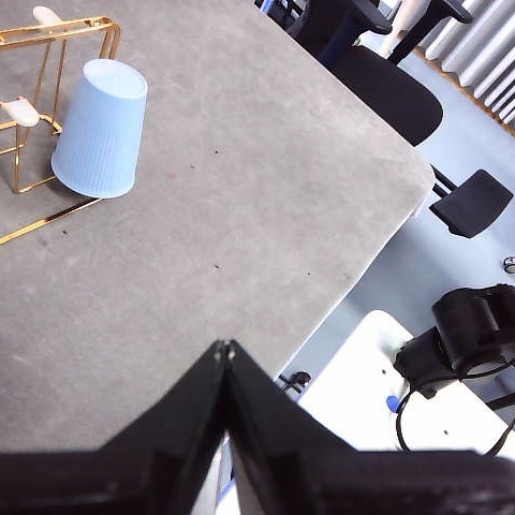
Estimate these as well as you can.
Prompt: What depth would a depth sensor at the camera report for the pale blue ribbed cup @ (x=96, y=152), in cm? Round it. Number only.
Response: 45

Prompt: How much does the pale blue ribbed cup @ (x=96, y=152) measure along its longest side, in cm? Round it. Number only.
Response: 13

